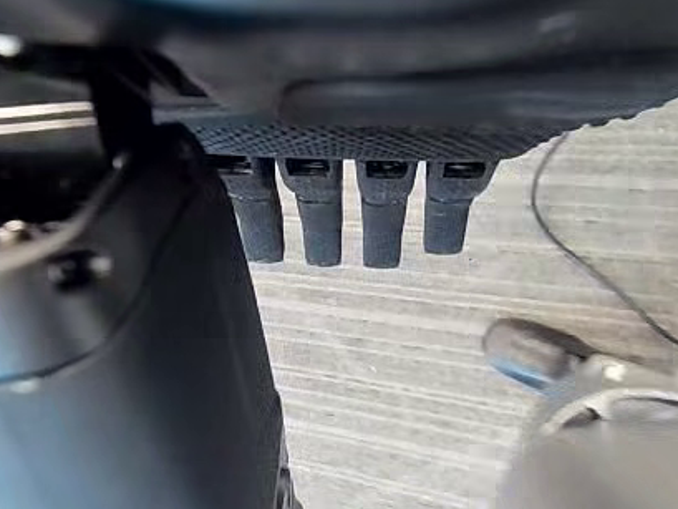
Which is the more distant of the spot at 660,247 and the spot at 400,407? spot at 400,407
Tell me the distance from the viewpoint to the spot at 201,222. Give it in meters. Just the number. 0.066
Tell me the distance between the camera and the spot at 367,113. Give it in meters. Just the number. 0.068
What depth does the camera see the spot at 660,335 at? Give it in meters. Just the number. 0.515
